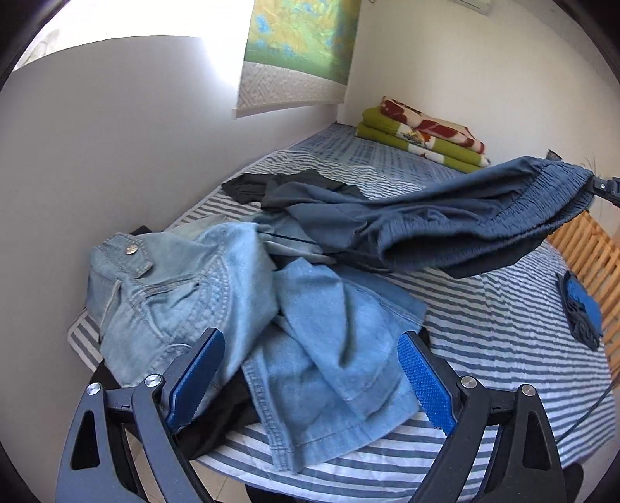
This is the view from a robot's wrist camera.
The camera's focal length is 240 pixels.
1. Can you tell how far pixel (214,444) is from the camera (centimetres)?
19.8 centimetres
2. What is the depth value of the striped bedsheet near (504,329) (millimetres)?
372 millimetres
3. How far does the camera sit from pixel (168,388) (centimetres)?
6.3 centimetres
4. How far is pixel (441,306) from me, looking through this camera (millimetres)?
407 millimetres
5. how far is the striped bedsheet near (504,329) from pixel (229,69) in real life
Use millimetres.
935 millimetres
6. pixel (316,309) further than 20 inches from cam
no
